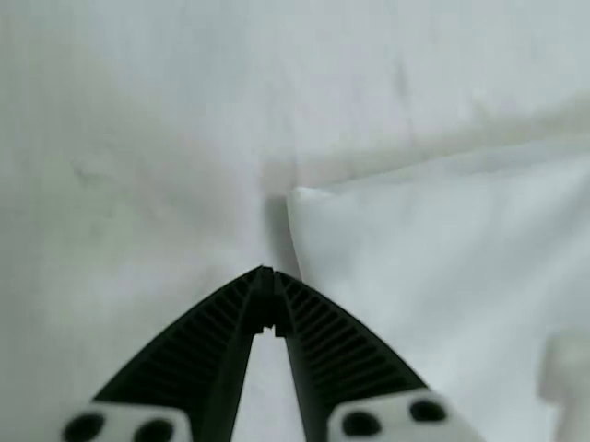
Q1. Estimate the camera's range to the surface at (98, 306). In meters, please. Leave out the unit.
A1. 0.150

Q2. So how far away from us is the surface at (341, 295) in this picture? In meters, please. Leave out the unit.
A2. 0.141

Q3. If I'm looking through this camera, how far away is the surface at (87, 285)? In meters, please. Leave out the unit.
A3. 0.148

